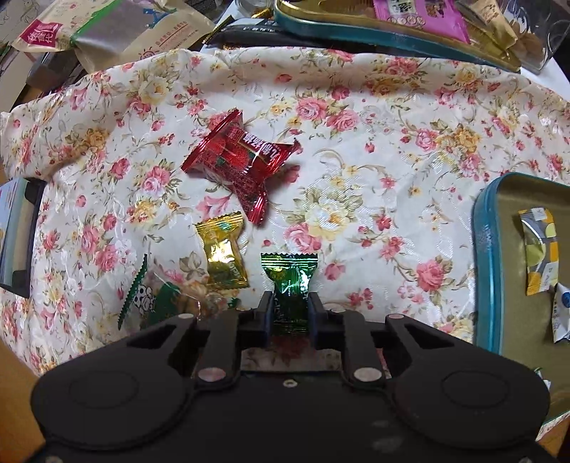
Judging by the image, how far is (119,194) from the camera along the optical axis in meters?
0.21

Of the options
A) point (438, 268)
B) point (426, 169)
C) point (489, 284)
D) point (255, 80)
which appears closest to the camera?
point (489, 284)

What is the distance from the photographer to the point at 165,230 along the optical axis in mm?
200

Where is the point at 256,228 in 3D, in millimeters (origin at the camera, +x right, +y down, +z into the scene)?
(-26, -4, 194)

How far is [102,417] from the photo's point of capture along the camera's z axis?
0.03 m

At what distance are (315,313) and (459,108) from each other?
0.821 feet

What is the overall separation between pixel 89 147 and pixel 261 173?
0.726 ft

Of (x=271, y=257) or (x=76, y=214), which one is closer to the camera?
(x=271, y=257)

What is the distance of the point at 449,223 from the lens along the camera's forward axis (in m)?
0.18

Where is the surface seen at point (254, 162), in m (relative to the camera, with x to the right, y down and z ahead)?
(-0.025, -0.047, 0.169)

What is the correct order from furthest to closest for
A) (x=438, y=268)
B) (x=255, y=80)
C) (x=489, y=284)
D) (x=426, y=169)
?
(x=255, y=80), (x=426, y=169), (x=438, y=268), (x=489, y=284)

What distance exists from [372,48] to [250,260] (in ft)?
0.78

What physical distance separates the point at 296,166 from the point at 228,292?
4.25 inches

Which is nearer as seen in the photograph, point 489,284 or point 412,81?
point 489,284

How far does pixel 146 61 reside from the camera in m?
0.18

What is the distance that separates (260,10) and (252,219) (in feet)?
0.94

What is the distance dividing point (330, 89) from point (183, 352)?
235 mm

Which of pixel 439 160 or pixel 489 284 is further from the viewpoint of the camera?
pixel 439 160

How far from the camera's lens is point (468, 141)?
19.8 centimetres

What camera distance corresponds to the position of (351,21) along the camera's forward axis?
7.16 inches

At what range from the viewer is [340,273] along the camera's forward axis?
180mm

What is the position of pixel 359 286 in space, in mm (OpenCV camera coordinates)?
(47, 36, 177)

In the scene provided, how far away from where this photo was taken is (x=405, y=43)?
19.3 cm
